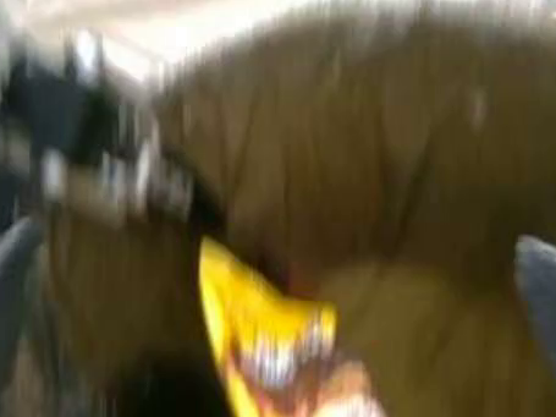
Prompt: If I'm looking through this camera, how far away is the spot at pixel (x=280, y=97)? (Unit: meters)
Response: About 0.260 m from the camera.

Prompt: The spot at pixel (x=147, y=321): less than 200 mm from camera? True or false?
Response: False.

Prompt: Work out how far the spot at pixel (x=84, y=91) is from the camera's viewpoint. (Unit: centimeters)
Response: Close to 22.8 cm.

